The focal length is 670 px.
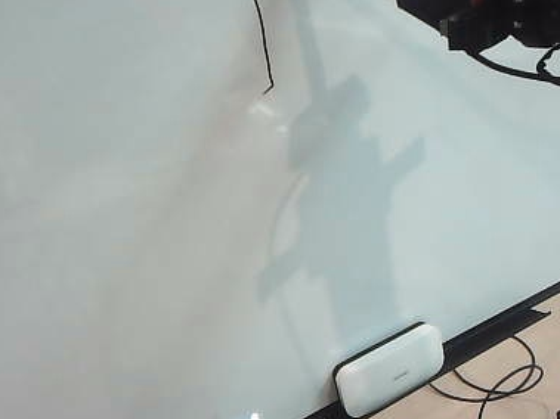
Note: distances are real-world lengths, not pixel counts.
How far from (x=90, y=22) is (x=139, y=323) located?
257 millimetres

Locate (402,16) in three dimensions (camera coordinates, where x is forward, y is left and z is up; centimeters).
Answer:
(61.4, -11.3, 17.9)

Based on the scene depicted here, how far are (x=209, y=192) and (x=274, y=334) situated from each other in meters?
0.169

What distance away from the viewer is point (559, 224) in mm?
794

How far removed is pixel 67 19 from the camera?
0.503 meters

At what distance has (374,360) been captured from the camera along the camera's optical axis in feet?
2.327

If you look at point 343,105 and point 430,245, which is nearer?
point 343,105

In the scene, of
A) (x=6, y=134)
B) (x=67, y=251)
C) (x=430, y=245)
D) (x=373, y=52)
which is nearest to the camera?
(x=6, y=134)

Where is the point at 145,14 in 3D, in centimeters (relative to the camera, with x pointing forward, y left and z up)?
(52.3, 10.2, 14.9)

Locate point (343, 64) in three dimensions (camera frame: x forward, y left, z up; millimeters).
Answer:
(605, -58, 132)

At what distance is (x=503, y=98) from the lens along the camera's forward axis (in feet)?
2.282

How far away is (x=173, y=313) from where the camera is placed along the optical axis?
0.615m

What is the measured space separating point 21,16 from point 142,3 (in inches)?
3.35

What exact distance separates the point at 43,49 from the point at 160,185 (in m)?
0.137

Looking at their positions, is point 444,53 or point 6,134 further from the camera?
point 444,53

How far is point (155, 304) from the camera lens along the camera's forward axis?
1.987 feet

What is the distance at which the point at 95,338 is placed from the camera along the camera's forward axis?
592 millimetres

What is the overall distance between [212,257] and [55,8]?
0.241 meters

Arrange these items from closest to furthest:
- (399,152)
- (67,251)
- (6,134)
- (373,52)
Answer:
(6,134) → (67,251) → (373,52) → (399,152)

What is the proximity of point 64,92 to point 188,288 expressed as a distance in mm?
201

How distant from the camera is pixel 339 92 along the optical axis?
2.009ft

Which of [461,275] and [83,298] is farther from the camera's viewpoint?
[461,275]

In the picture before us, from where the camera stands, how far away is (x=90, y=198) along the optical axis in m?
0.552
